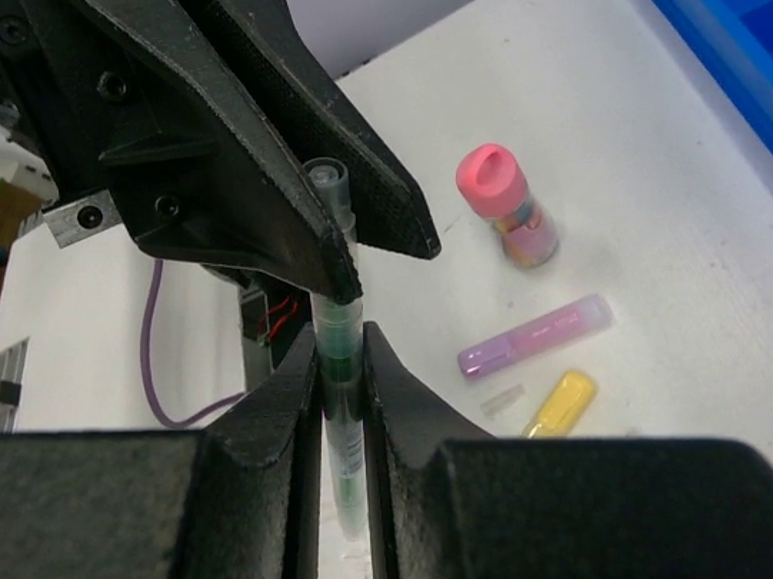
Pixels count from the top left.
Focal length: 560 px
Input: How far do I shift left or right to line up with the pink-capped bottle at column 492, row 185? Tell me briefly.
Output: My estimate is 9.3 cm to the right.
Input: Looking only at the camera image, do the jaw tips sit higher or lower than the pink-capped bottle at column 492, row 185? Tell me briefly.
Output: In the camera image, the jaw tips appear lower than the pink-capped bottle at column 492, row 185.
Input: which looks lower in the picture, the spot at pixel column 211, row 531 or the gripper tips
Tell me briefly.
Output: The spot at pixel column 211, row 531 is lower in the picture.
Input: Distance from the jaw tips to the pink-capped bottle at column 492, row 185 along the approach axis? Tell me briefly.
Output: I'd say 18.2 cm.
